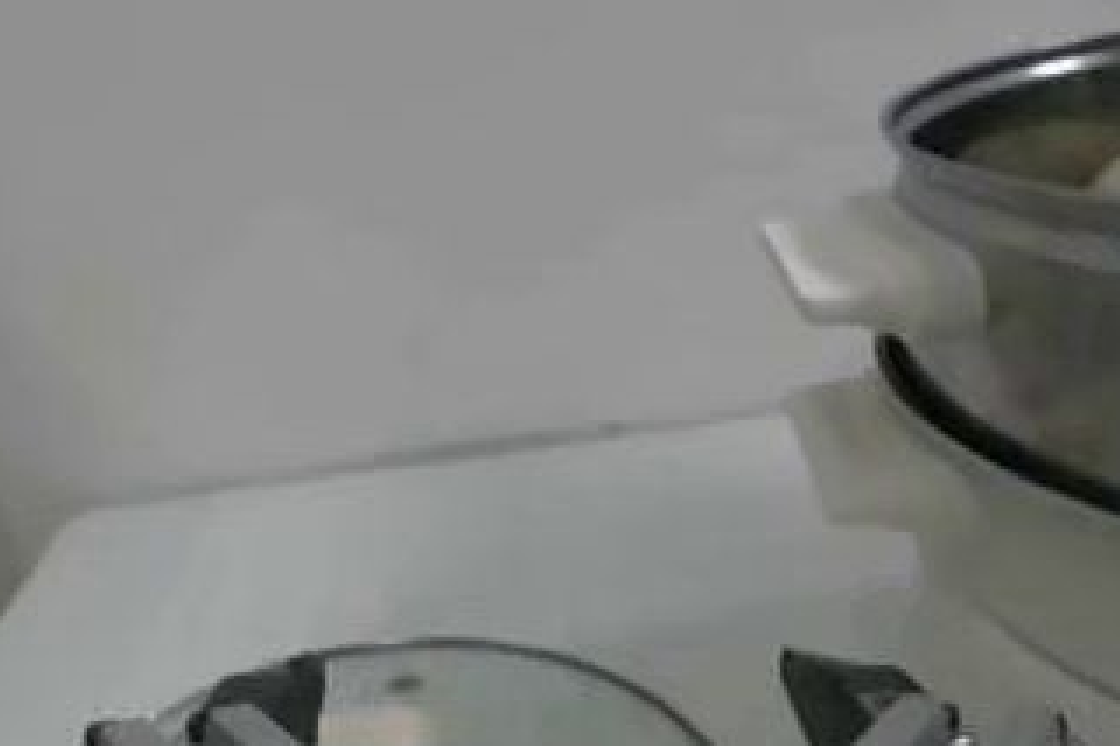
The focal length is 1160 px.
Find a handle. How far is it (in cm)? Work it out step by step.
Location: (880, 274)
Edge pixels: (786, 281), (962, 252)
Apparent size = sqrt((962 - 786)^2 + (281 - 252)^2) = 178 px
Actual size ≈ 4.4 cm
Distance = focal length * actual size / apparent size = 1160 * 4.4 / 178 = 28.7 cm
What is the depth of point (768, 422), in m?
0.679
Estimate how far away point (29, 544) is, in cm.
73.2
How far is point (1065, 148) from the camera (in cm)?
42.1
